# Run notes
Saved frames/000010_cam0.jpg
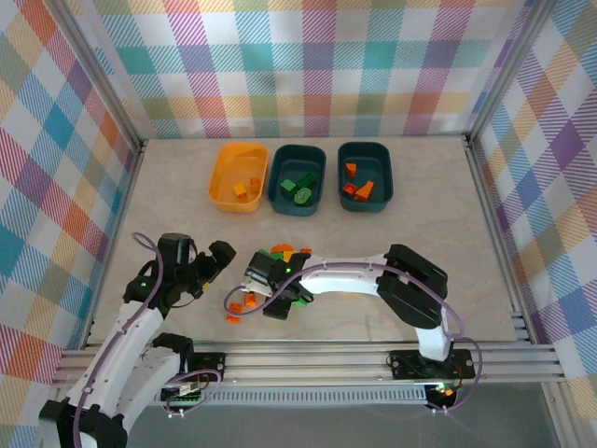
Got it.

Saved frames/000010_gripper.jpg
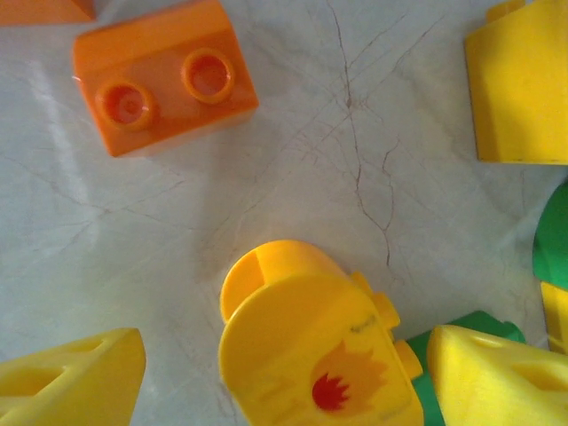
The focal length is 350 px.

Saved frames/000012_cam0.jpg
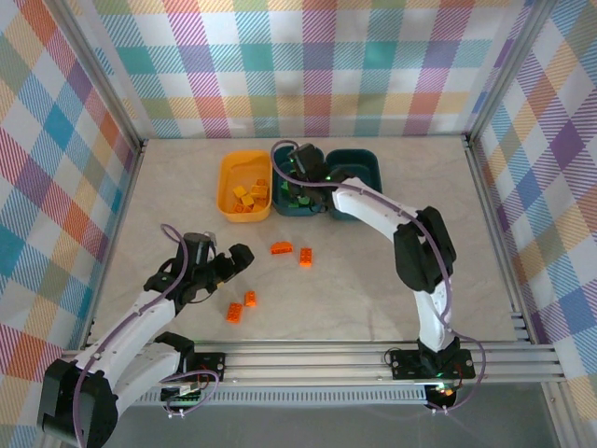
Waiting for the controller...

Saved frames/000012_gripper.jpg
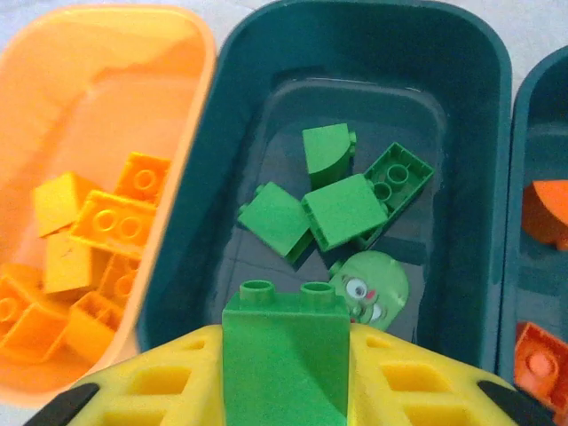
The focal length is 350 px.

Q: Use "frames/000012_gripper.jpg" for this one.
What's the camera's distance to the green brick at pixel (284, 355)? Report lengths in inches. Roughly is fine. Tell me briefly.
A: 3 inches from the camera.
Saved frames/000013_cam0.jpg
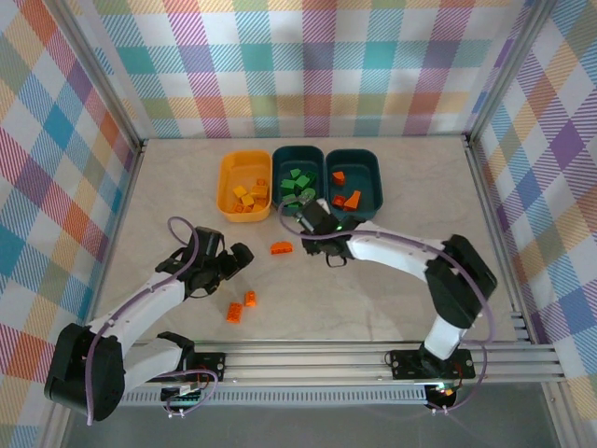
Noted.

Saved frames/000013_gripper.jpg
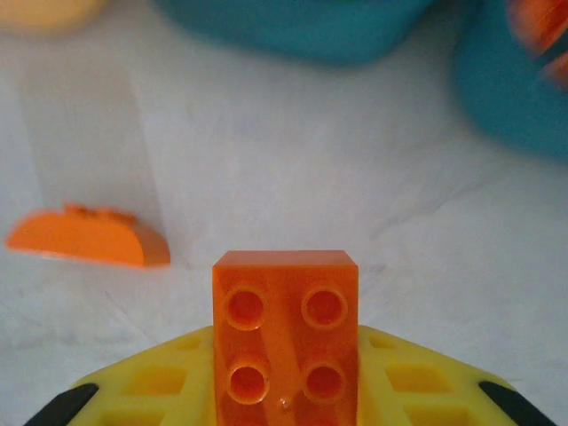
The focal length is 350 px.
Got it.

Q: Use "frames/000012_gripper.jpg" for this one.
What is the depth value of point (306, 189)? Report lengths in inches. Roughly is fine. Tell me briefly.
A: Looks like 10 inches.
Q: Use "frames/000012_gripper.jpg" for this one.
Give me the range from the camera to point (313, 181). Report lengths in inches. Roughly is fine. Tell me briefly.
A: It's roughly 9 inches from the lens.
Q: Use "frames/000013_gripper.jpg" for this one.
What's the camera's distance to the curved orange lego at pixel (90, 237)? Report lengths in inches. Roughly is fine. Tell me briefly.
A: The depth is 6 inches.
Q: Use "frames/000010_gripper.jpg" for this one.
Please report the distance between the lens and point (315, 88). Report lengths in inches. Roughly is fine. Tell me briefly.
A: 4 inches or so.
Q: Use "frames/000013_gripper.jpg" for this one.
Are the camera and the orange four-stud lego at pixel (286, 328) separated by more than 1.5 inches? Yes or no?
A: Yes
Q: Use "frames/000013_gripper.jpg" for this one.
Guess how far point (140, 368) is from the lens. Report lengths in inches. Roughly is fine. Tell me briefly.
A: 3 inches from the camera.
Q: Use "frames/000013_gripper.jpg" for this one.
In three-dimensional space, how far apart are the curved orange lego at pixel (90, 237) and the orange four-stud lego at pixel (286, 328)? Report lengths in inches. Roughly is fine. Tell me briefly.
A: About 5 inches apart.
